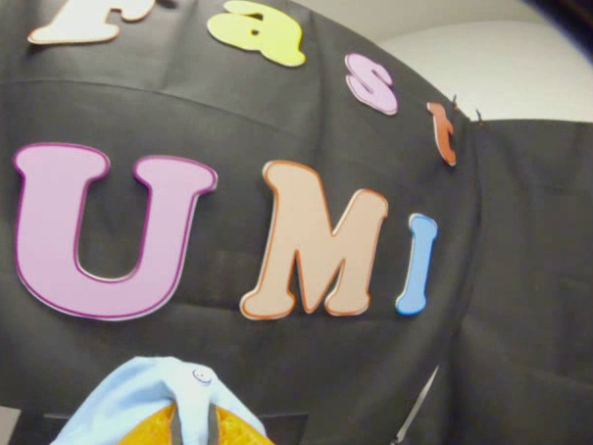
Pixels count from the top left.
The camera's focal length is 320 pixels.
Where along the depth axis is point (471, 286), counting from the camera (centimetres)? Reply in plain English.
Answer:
Measured from the camera, point (471, 286) is 93.2cm away.
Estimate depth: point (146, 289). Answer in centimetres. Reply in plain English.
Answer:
Looking through the camera, point (146, 289) is about 42.0cm away.
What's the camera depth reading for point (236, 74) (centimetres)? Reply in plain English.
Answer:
The distance from the camera to point (236, 74) is 51.9cm.
